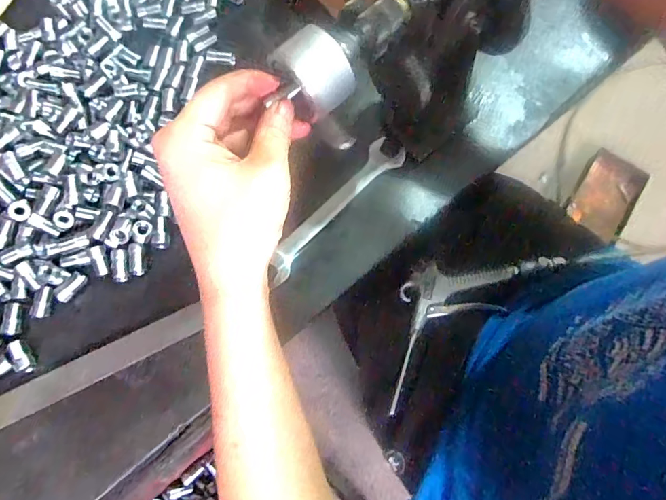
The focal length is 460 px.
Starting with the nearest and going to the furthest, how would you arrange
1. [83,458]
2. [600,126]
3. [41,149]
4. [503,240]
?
[83,458] → [41,149] → [503,240] → [600,126]

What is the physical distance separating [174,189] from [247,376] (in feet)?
0.34

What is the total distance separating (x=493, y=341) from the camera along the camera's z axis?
0.48 metres

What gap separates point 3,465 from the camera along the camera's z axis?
0.38 metres

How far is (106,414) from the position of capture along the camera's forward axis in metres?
0.38

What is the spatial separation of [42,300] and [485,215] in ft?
1.51

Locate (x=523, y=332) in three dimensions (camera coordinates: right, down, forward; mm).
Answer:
(197, 85, 474)

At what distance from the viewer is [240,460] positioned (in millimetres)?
242

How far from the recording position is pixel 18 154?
1.322 ft

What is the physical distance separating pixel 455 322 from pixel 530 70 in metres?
0.27

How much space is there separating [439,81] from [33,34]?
0.43 meters

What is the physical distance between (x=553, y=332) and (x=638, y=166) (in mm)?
831

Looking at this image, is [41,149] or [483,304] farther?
[483,304]

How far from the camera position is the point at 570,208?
1040 mm

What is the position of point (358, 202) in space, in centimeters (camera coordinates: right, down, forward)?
(2.3, -4.3, 41.4)

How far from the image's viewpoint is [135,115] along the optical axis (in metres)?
0.44

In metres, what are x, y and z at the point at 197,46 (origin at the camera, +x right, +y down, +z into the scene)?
(-0.138, -0.207, 0.468)

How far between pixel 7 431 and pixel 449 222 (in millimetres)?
472

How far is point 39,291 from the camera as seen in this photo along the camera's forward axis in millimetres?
390

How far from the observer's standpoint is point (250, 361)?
0.24 meters

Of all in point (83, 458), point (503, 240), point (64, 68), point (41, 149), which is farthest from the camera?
point (503, 240)

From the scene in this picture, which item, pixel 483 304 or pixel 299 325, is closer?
pixel 299 325

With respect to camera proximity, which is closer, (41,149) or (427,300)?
(41,149)
